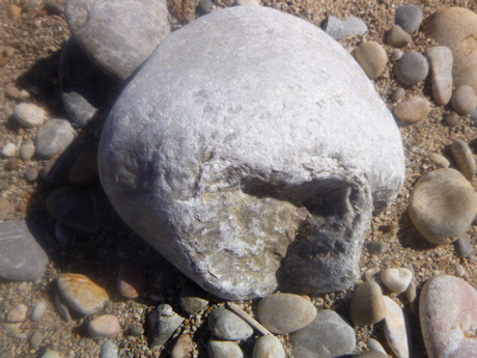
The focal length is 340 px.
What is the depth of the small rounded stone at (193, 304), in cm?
35.4
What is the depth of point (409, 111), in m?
0.440
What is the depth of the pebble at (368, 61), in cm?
48.5
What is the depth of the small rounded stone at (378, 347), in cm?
33.8
